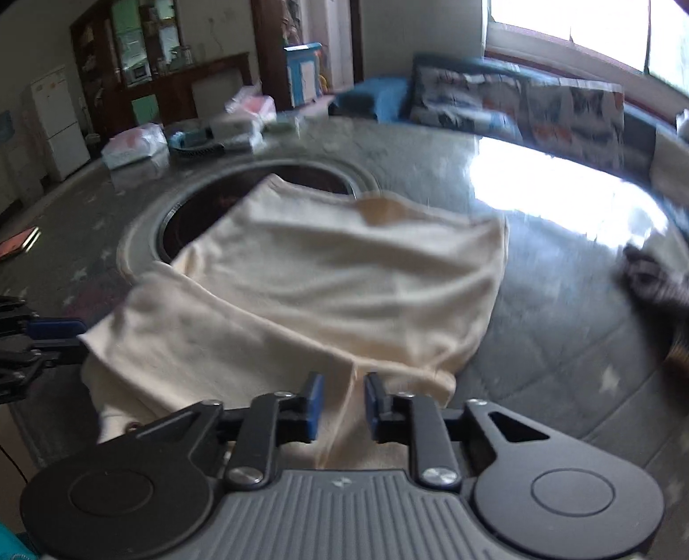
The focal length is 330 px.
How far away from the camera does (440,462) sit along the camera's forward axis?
0.058 meters

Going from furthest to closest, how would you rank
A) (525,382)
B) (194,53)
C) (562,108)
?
(194,53)
(562,108)
(525,382)

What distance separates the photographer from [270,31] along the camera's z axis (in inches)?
78.52

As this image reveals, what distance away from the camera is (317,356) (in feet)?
0.533

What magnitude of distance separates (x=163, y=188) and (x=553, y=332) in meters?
0.524

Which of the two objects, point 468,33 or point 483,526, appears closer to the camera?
point 483,526

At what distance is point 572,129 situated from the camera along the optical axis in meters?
1.342

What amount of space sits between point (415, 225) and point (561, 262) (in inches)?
5.94

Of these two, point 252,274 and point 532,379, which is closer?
point 532,379

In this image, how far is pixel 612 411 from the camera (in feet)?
0.515

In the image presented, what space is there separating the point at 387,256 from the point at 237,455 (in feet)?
0.714

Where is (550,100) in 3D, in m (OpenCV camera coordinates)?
(1.127, -1.007, 1.350)

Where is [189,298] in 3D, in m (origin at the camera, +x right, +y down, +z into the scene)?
(-0.113, 0.012, 0.222)

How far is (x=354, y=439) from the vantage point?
0.462 ft

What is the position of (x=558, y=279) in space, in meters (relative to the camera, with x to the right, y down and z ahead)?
(0.194, -0.003, 0.254)

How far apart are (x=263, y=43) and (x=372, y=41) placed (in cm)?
89.1

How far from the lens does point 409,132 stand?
528 millimetres

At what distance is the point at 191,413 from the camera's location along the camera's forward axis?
77 mm

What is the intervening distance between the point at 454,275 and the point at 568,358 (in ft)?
0.363

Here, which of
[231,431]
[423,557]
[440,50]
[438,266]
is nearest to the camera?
[423,557]

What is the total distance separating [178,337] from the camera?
0.667ft

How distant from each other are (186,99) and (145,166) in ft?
6.560
